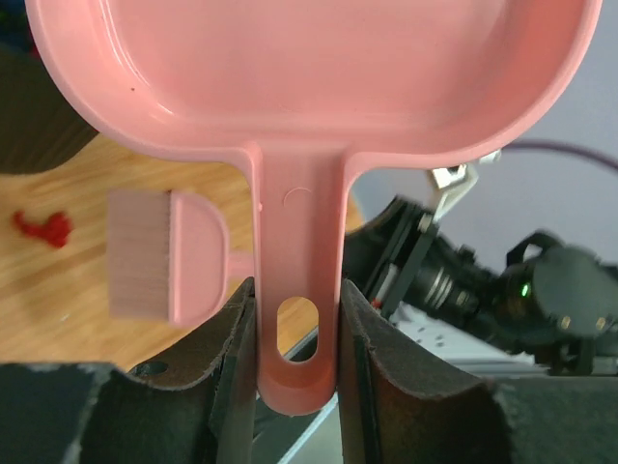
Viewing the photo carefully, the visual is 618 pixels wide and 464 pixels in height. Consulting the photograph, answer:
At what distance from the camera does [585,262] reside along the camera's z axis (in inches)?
10.36

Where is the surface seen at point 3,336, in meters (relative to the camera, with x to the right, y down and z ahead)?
(-0.320, 0.110, 0.427)

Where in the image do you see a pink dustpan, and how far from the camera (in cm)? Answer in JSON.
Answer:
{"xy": [311, 68], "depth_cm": 12.7}

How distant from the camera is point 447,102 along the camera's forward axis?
12.4 cm

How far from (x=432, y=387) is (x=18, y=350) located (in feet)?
1.655

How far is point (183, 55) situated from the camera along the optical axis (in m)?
0.126

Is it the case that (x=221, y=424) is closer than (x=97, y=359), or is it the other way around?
(x=221, y=424)

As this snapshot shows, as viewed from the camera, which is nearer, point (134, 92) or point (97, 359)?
point (134, 92)

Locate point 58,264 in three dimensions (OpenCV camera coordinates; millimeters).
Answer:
(-293, 38, 481)

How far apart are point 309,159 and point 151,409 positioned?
8.0cm

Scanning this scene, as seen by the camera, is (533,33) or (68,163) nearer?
(533,33)

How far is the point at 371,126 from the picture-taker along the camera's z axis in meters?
0.127

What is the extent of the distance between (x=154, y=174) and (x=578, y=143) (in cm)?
64.6

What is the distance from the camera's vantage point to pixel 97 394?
0.109 feet

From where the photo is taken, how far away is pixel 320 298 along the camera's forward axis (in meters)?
0.123

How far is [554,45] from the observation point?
104 millimetres

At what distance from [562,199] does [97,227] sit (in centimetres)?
71.4

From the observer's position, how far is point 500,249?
796 mm
